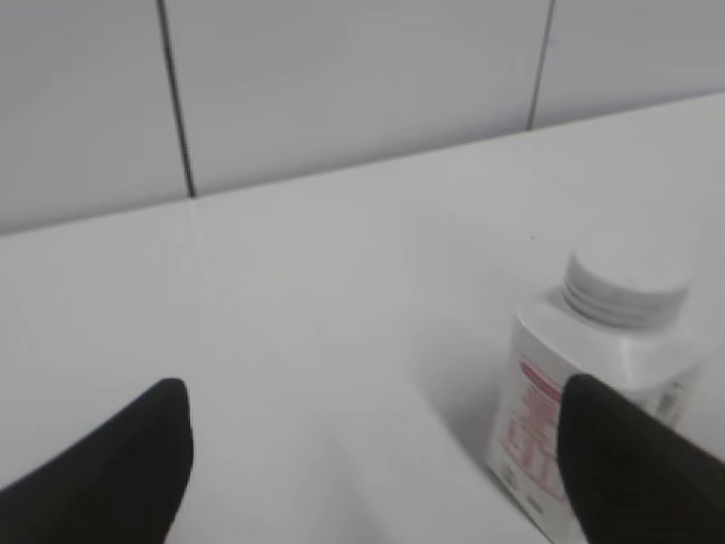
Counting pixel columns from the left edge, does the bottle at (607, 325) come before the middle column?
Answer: No.
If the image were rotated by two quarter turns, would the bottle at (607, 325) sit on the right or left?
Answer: Left.
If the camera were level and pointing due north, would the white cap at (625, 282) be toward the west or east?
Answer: East.
